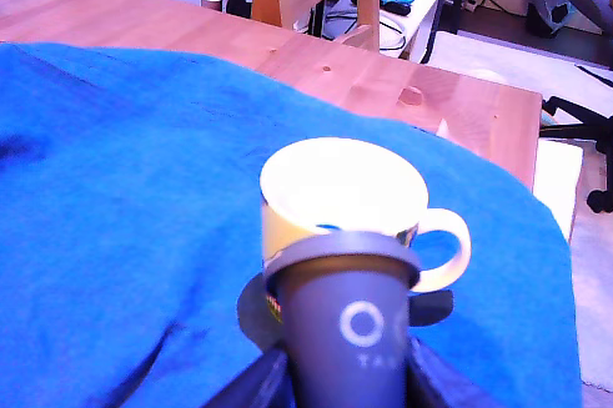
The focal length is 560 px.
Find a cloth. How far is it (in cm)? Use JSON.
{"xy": [90, 231], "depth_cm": 33.1}
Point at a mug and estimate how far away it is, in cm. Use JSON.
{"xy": [323, 185], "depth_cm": 29.4}
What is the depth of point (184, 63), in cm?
44.3
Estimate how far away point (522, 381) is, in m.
0.28
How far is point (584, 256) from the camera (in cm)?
153.7
